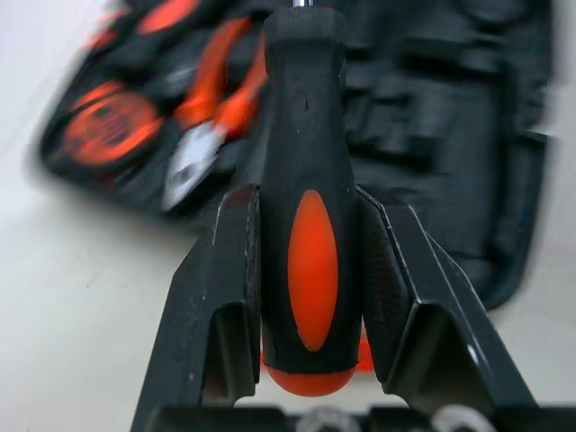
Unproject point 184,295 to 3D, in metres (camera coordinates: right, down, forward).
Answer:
(-0.018, 0.013, 0.059)

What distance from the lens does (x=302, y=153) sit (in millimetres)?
81

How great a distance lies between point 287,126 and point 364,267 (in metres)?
0.038

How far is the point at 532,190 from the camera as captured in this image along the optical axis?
19.9 cm

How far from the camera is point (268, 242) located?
0.255ft

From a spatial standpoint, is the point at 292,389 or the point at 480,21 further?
the point at 480,21

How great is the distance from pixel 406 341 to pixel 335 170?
0.039 meters

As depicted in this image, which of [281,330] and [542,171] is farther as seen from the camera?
[542,171]

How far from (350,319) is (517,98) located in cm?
21.9

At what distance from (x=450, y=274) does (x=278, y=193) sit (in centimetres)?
3.9

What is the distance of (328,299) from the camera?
0.073m

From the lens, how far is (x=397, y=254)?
0.063 metres

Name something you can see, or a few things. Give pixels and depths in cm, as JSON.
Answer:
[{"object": "black-and-orange screwdriver", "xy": [310, 135], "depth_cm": 8.2}]

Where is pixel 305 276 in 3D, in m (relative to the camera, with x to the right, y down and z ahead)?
(0.003, 0.012, 0.073)

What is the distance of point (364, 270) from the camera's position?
7.6 cm

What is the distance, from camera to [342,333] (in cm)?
7.5

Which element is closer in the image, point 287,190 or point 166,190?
point 287,190

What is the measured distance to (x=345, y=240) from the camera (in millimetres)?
75
